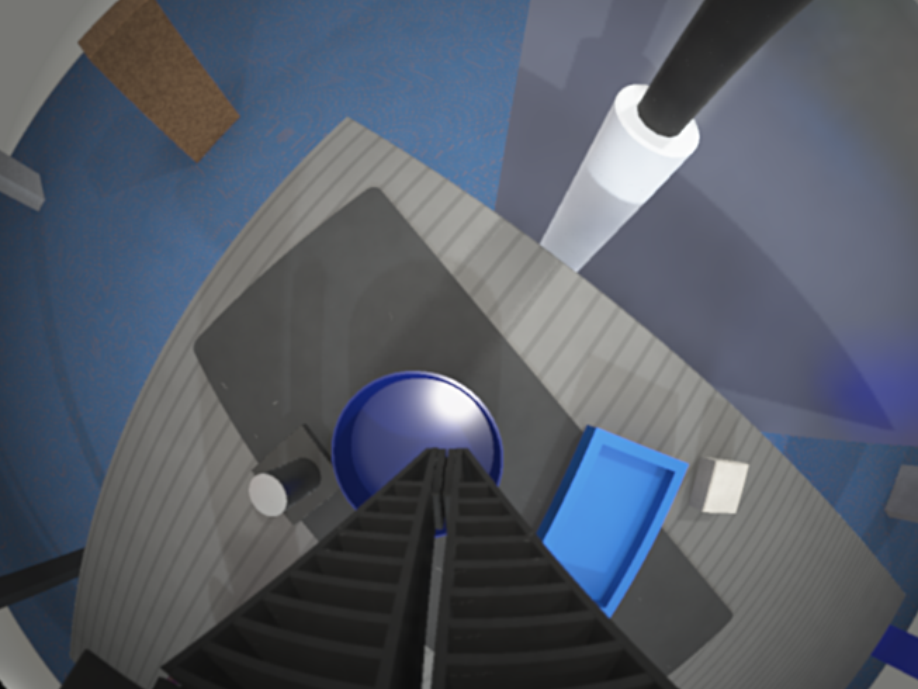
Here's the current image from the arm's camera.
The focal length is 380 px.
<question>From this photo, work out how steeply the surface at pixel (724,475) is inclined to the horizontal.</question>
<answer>0 deg</answer>
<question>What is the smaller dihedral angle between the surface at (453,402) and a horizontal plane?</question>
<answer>0 deg</answer>
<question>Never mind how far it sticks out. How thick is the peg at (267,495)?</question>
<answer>2.7cm</answer>
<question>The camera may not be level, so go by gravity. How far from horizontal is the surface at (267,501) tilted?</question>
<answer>0 deg</answer>
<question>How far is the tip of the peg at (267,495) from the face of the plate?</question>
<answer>5.9cm</answer>
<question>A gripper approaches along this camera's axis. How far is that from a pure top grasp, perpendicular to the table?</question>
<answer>6 deg</answer>
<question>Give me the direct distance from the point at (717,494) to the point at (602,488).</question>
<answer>10.1cm</answer>
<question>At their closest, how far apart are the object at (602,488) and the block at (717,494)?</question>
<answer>2.8cm</answer>
